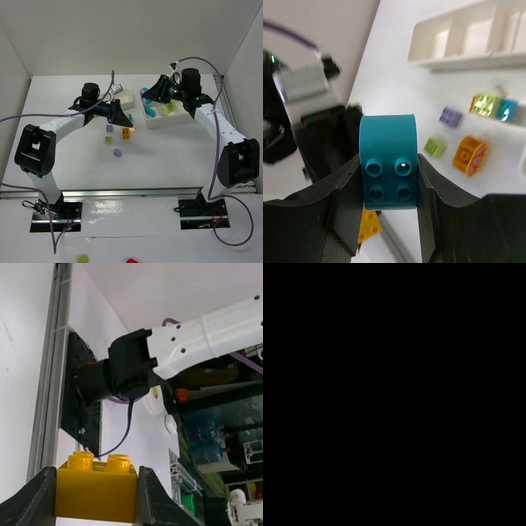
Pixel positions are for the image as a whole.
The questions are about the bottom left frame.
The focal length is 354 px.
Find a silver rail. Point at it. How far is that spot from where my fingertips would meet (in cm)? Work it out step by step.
Where the fingertips would meet: at (86, 478), depth: about 14.9 cm
Silver rail: at (48, 390), depth: about 52.0 cm
Forward = object depth - fingertip depth = 52.0 - 14.9 = 37.1 cm
Right of the fingertips: about -7.0 cm
Down from the fingertips: about -8.7 cm
Total distance = sqrt(forward^2 + right^2 + down^2) = sqrt(37.1^2 + (-7.0)^2 + (-8.7)^2) = 38.7 cm
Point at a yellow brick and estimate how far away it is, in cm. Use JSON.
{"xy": [96, 494], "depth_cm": 13.7}
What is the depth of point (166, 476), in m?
0.920
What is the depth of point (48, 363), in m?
0.535
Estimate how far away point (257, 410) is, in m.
4.194
